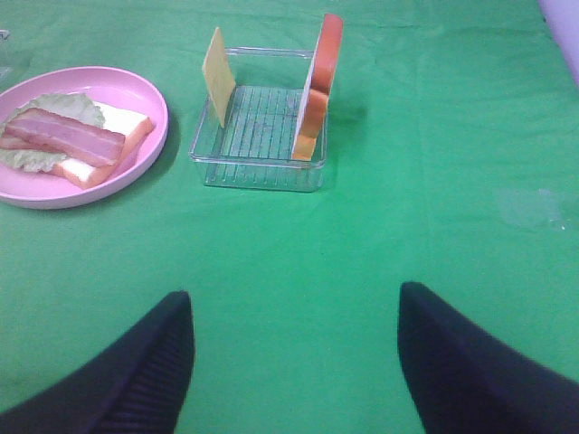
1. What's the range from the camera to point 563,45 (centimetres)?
63.0 centimetres
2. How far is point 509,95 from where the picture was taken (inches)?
22.2 inches
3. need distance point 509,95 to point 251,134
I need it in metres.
0.323 metres
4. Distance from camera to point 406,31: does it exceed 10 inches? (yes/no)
Yes
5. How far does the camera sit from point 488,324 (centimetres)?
37.2 centimetres
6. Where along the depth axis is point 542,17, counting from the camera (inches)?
26.8 inches
